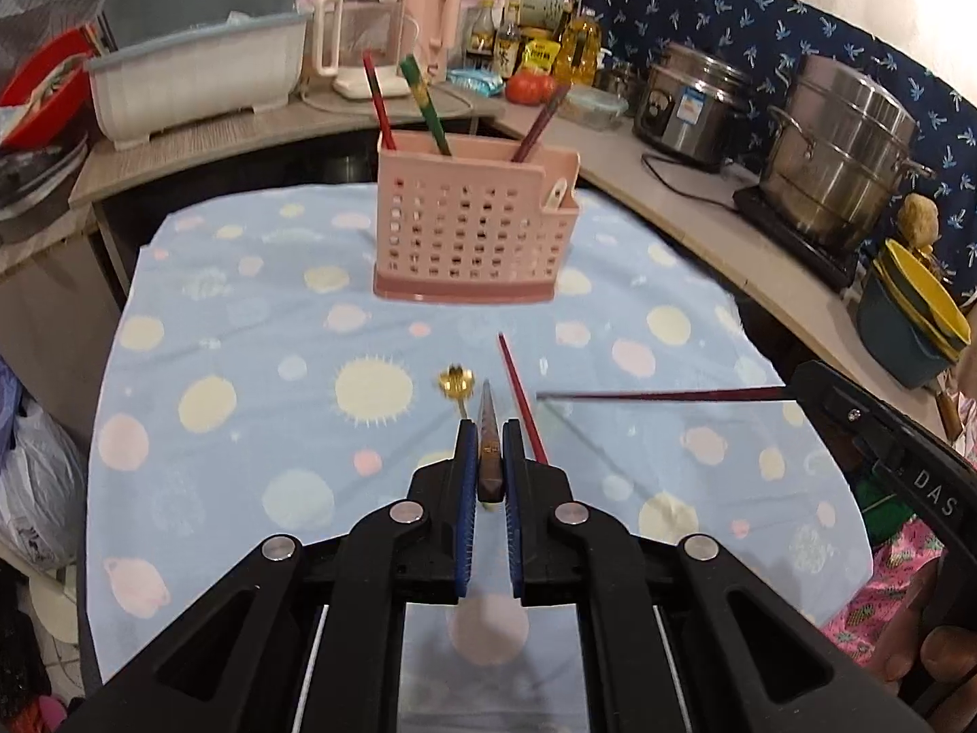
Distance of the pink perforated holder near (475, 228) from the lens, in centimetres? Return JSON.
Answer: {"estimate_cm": 35.6}
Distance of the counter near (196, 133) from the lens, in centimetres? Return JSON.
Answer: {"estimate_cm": 50.7}
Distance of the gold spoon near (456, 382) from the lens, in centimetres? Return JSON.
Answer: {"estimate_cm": 32.9}
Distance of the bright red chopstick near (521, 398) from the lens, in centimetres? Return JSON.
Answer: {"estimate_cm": 32.9}
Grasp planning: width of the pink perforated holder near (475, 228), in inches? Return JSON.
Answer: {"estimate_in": 7.0}
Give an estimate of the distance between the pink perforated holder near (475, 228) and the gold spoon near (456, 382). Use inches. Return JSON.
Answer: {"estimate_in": 5.2}
